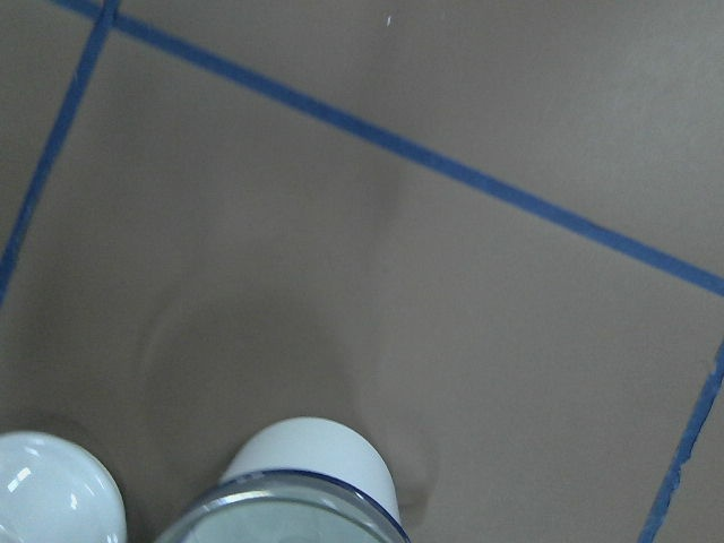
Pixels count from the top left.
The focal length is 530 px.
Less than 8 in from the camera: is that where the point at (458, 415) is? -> nope
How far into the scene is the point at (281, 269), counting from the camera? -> 13.1 in
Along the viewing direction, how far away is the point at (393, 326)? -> 13.1 in
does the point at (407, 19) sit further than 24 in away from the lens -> nope
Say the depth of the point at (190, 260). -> 12.9 in
